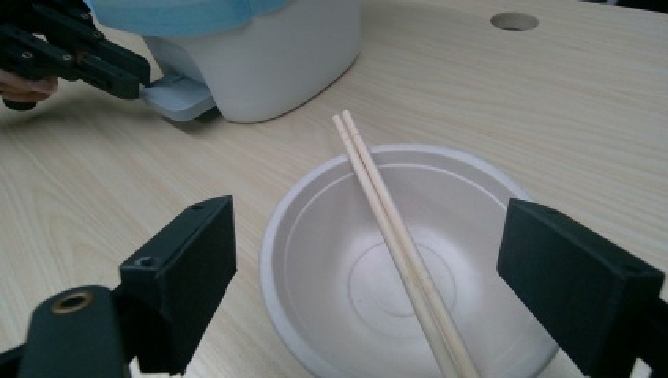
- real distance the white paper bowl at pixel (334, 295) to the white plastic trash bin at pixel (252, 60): 18 centimetres
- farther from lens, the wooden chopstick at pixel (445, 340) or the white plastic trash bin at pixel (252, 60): the white plastic trash bin
